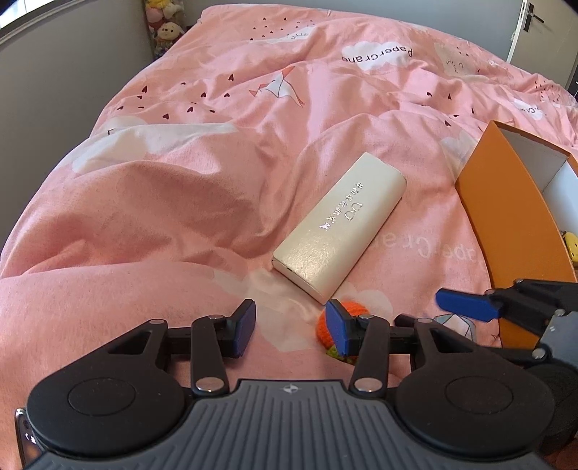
Estimate how far the cream case @ [341, 226] lies from the pink bed @ [181, 203] in the physical scene. Answer: 13.6 centimeters
Estimate how far the orange box @ [506, 203] lies from the spot at pixel [341, 201] in the physical scene. Answer: 18.1 centimeters
Estimate how far the spot at pixel [83, 281] lies from the spot at pixel [353, 157] in the physical scene. Answer: 27.9 centimeters
